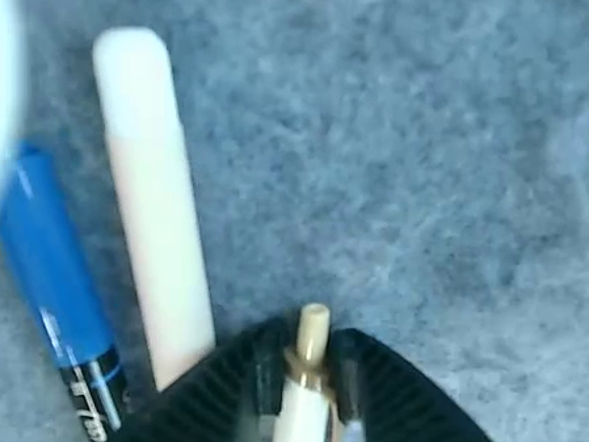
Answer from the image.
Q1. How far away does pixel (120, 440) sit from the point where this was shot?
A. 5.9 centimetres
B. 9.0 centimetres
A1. B. 9.0 centimetres

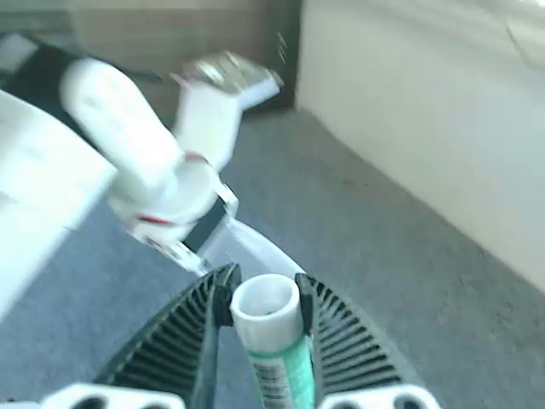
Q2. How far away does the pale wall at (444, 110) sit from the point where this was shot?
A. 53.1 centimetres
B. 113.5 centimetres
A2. A. 53.1 centimetres

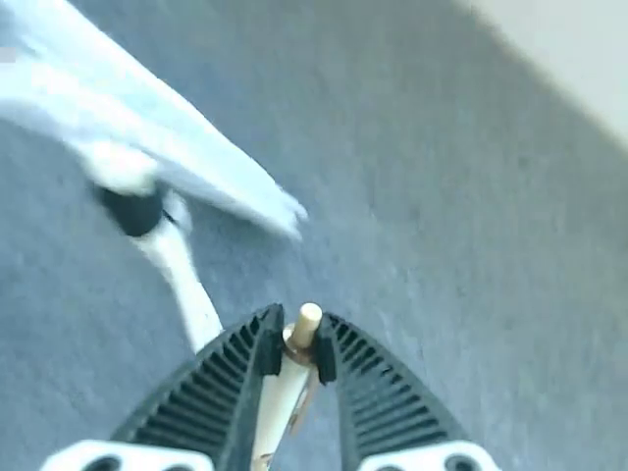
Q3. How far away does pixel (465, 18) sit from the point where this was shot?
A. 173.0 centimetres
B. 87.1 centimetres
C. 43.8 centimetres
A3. C. 43.8 centimetres

